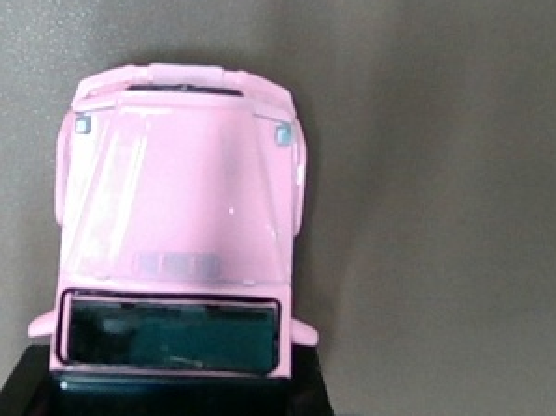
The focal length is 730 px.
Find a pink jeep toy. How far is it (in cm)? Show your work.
Location: (180, 183)
Edges: (171, 374), (181, 66)
Size in the image = sqrt((181 - 171)**2 + (374 - 66)**2) = 308 px
Real size ~ 5.9 cm
Depth = focal length * real size / size in the image = 730 * 5.9 / 308 = 14.0 cm
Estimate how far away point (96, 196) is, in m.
0.14
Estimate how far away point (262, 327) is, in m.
0.13
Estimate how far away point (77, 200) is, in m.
0.14
